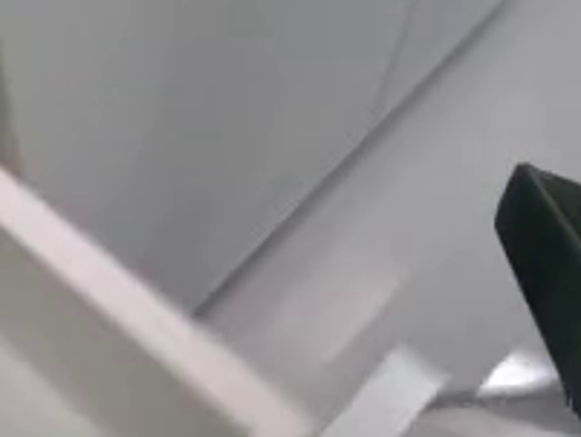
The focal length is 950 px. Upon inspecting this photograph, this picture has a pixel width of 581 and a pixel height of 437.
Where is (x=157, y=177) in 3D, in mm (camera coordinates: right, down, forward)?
(-68, -21, 476)

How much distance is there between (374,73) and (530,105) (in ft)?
1.211

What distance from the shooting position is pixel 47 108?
0.349m

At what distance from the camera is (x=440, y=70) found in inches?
41.05

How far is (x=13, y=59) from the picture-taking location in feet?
1.012

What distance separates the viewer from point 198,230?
1.881 feet

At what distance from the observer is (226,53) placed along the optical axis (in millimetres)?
462

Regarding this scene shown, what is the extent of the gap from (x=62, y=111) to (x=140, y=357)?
0.098m

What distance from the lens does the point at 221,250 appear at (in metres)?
0.638

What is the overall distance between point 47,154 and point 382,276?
0.552m

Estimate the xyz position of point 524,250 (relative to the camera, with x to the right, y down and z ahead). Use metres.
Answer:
(0.029, 0.004, 0.131)

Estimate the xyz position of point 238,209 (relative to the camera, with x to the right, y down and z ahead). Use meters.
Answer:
(-0.036, -0.006, 0.617)

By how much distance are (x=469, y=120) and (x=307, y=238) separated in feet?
0.741

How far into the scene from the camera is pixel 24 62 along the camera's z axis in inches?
12.47

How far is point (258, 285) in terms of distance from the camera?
863 millimetres

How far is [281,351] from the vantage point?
0.826 metres
